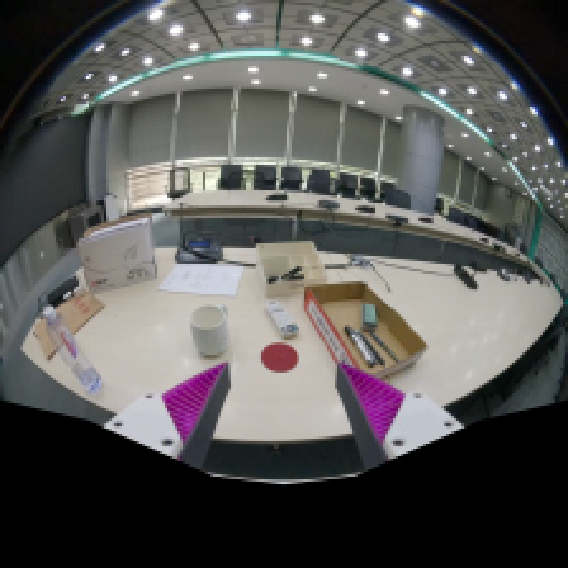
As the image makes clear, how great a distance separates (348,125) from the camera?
14.974ft

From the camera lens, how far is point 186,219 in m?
2.093

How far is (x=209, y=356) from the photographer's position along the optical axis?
19.61 inches

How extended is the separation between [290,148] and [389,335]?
210.18 inches

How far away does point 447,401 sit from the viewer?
0.385 metres

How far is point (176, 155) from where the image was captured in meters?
4.049

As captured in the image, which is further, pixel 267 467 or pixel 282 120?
pixel 282 120

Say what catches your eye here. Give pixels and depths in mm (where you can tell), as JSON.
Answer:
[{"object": "pale table", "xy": [153, 356], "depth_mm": 465}, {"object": "white box", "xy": [285, 262], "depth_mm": 795}, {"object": "flat red disc", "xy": [280, 358], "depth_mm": 517}, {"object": "open cardboard box", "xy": [358, 325], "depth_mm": 640}, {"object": "white cup", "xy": [209, 330], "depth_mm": 447}, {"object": "clear plastic bottle", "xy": [77, 361]}]

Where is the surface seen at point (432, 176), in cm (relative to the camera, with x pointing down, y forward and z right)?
(-214.4, 331.0, 295.4)

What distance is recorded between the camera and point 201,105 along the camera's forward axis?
3.510 meters

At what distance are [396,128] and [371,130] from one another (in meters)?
1.007

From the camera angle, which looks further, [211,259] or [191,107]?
[191,107]

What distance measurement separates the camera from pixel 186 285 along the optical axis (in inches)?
29.26

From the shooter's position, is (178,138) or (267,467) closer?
(267,467)

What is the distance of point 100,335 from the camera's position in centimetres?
46.9

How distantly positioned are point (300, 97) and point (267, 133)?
1331 mm

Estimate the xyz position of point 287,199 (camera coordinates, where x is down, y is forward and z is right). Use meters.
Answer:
(-0.833, 2.097, 0.023)

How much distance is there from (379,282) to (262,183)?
4.458 m
